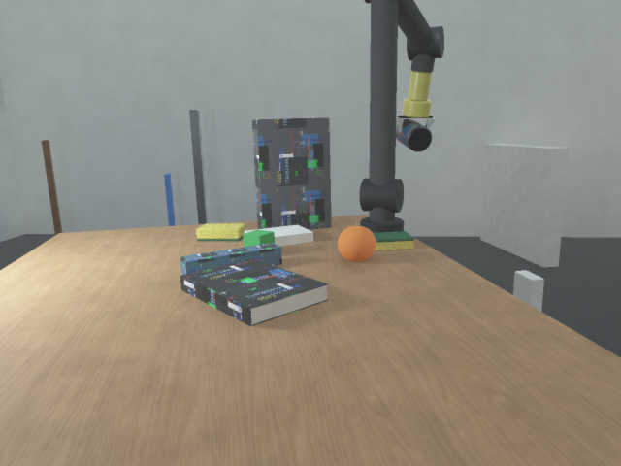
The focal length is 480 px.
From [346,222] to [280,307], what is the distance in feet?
2.193

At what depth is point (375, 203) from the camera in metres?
1.133

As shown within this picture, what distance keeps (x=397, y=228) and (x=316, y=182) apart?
244 millimetres

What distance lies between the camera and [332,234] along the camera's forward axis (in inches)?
47.01

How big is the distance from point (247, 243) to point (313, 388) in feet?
1.803

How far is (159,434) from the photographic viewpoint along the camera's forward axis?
43.1 centimetres

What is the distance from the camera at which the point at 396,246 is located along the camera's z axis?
102.6 centimetres

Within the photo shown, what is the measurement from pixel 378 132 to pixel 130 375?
77.5 cm

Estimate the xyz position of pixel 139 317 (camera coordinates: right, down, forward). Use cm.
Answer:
(-24.7, 12.3, 70.0)

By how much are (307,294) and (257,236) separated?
0.998 feet

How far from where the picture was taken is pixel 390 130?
1.106 m

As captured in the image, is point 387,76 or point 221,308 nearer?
point 221,308

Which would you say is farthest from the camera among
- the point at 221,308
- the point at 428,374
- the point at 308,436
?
the point at 221,308

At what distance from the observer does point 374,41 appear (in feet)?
3.541

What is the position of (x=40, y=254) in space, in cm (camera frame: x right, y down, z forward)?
(-60.3, 4.9, 108.0)

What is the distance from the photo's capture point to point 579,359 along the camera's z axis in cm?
54.1

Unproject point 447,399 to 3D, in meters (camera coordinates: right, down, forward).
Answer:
(0.134, 0.162, 0.472)

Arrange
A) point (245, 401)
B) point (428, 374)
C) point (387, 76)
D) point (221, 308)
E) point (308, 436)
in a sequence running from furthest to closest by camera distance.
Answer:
point (387, 76)
point (221, 308)
point (428, 374)
point (245, 401)
point (308, 436)

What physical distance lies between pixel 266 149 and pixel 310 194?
0.159 m

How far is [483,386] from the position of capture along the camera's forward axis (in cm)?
49.2

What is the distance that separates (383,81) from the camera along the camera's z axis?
1.083 m

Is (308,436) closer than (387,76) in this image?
Yes

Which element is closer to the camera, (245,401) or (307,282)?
(245,401)
